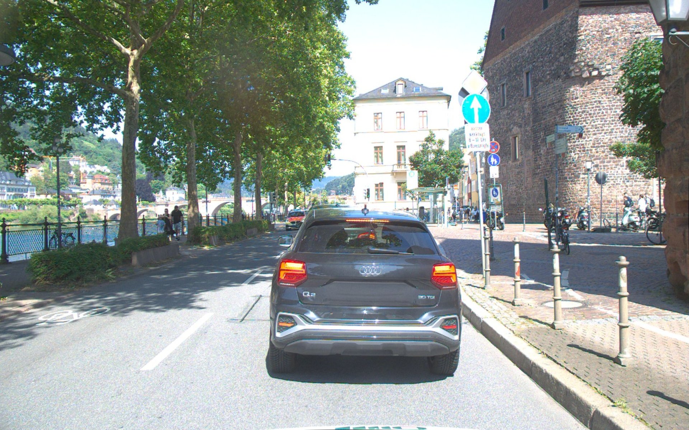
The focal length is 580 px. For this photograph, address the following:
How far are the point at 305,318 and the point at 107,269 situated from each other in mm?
11221

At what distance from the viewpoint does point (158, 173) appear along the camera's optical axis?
4010cm

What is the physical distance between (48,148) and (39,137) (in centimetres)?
105

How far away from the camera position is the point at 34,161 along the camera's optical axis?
70.3ft

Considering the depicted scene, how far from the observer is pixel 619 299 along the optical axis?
314 inches

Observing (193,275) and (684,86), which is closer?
(684,86)

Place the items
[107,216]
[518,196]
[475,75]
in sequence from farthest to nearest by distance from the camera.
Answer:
1. [518,196]
2. [107,216]
3. [475,75]

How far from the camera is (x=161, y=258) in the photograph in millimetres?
18846

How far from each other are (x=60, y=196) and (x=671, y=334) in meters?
19.1

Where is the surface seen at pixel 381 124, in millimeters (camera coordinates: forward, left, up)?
(69078, -3697, 9948)

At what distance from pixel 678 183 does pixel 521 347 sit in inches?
139

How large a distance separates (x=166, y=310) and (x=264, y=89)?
74.3 ft

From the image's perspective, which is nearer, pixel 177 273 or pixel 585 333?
pixel 585 333

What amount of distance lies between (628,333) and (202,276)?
32.7 feet

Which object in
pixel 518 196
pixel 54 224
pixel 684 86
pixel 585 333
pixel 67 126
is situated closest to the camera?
pixel 585 333

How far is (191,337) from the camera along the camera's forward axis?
6.93 m

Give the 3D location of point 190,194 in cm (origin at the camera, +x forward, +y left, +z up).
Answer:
(2719, 750, 75)

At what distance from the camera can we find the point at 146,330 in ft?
24.8

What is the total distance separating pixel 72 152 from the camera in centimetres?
2291

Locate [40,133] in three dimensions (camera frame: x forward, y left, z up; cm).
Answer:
(2210, 1182, 284)

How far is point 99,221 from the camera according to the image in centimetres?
2413

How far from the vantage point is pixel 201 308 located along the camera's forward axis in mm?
9005

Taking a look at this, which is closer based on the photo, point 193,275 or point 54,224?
point 193,275
